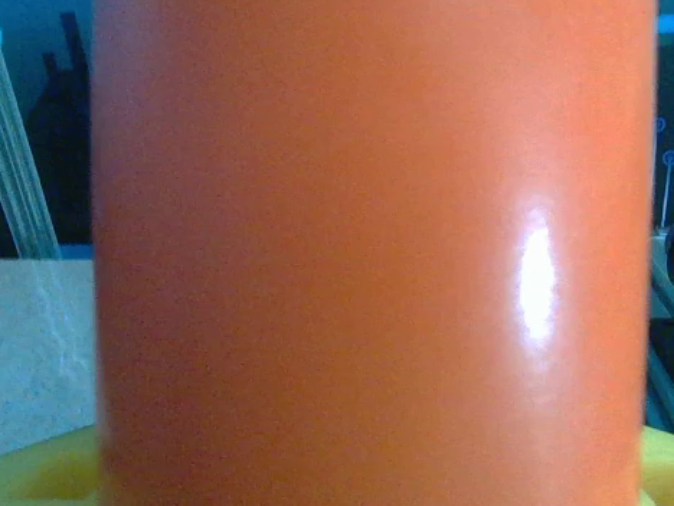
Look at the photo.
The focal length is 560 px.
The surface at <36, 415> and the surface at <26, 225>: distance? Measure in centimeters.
40.9 centimeters
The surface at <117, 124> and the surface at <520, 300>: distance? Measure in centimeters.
4.0 centimeters
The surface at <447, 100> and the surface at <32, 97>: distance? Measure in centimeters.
81.0 centimeters
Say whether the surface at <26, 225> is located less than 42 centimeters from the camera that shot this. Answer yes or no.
no
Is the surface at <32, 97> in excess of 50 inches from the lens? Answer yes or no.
no
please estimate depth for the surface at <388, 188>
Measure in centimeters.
4.5 centimeters
